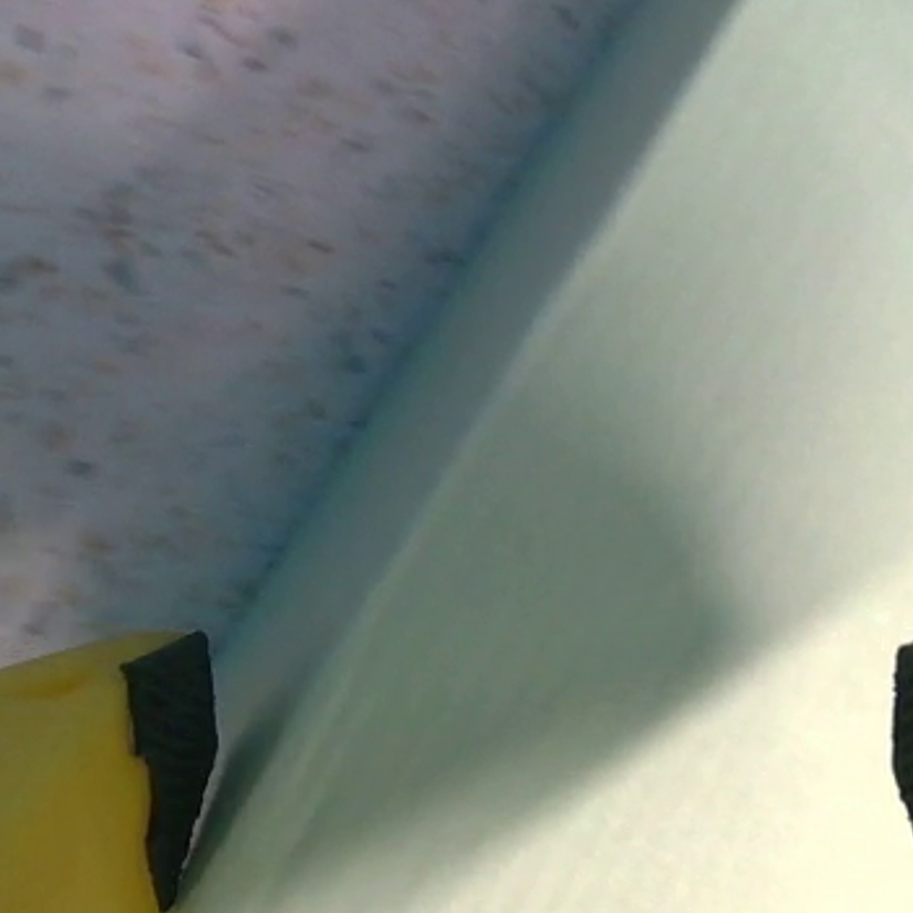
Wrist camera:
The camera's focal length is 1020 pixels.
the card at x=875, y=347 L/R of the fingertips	right
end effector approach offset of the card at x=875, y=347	0.030 m
